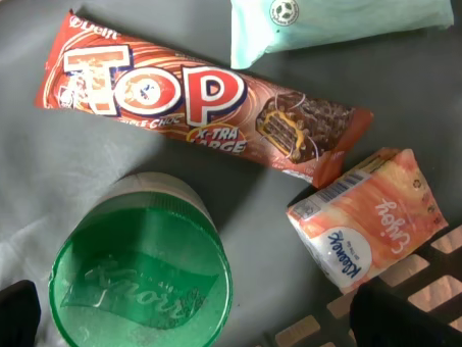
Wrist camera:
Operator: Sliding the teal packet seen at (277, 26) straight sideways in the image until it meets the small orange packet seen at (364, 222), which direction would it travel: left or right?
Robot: right
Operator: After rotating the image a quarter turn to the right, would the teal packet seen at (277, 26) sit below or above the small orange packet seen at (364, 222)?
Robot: above
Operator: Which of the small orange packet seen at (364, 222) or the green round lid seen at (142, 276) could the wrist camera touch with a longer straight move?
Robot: the small orange packet
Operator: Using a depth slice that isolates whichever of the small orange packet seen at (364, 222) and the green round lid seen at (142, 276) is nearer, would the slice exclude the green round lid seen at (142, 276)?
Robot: no
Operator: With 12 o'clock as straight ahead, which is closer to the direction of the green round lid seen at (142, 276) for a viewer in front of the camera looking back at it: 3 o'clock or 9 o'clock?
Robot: 3 o'clock
